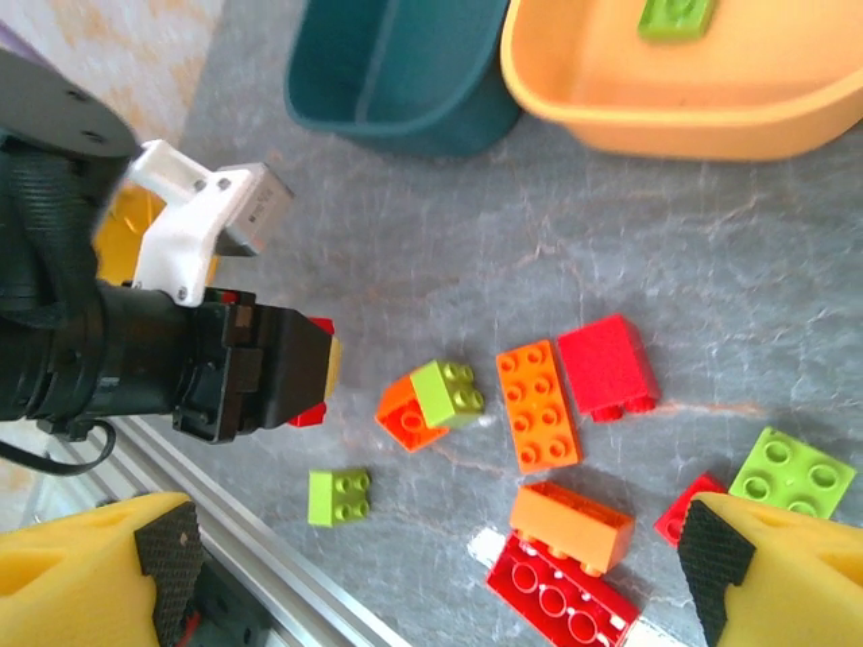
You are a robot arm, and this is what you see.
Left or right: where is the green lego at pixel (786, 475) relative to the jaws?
For the green lego at pixel (786, 475), it's right.
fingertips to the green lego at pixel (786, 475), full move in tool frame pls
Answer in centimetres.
Go 13.4 cm right, 7.0 cm down and 8.6 cm forward.
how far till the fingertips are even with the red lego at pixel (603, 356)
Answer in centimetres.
13.6 cm forward.
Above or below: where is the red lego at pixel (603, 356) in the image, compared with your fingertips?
In the image, the red lego at pixel (603, 356) is above the fingertips.
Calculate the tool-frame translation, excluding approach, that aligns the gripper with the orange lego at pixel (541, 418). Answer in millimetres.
It's 52 mm right and 89 mm down.
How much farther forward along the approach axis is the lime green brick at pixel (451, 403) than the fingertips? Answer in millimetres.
Looks like 160 mm.
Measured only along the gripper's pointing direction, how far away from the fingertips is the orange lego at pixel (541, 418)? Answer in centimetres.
14.9 cm forward.
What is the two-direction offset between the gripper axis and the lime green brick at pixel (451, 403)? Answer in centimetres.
Move 0.7 cm right and 8.8 cm down.
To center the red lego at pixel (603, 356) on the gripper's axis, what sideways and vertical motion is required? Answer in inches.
The in-plane displacement from the gripper axis to the red lego at pixel (603, 356) amounts to 2.9 in right and 1.8 in down.
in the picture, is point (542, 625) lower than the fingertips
Yes.
